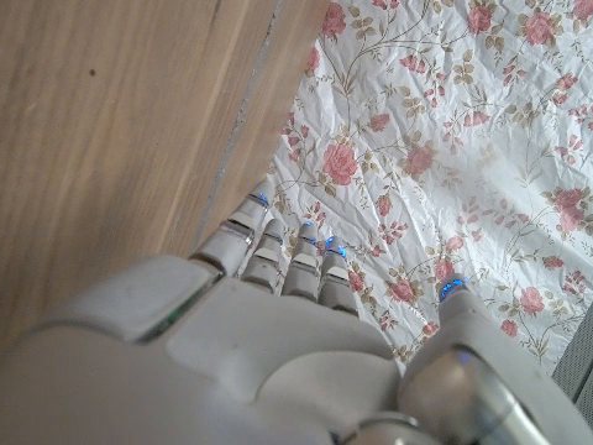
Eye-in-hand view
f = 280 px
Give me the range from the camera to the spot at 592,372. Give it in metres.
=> Roughly 1.034 metres.
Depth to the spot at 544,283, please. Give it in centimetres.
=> I'd say 57.7 centimetres.
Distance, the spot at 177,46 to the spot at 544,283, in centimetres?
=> That's roughly 79.6 centimetres.
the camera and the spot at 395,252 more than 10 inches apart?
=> Yes
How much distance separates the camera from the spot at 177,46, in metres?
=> The depth is 0.204 metres.
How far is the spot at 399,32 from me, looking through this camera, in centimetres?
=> The depth is 54.8 centimetres.
